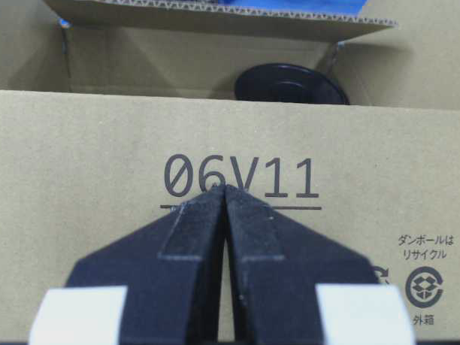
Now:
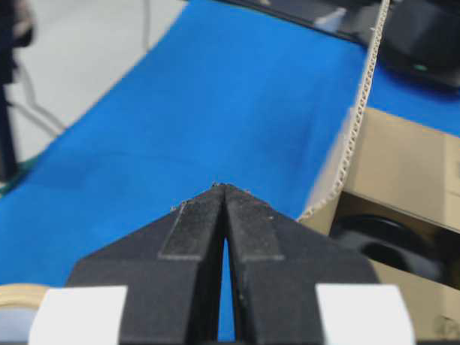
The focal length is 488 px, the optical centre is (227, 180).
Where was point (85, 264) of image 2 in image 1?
on the gripper
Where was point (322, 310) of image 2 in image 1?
on the gripper
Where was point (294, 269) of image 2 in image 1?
on the gripper
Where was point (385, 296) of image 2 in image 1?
on the gripper
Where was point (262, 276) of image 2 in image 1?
on the gripper
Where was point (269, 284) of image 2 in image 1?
on the gripper
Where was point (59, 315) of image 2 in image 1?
on the gripper
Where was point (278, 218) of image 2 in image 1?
on the gripper
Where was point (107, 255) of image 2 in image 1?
on the gripper
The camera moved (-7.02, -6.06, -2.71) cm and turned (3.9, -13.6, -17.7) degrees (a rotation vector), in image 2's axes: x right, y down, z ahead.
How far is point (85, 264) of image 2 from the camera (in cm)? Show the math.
Same point in image 1: it moves with the camera, so can't triangulate
Estimated depth: about 9.4 cm
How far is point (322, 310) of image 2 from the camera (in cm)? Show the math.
Same point in image 1: it moves with the camera, so can't triangulate
Estimated depth: about 7.9 cm
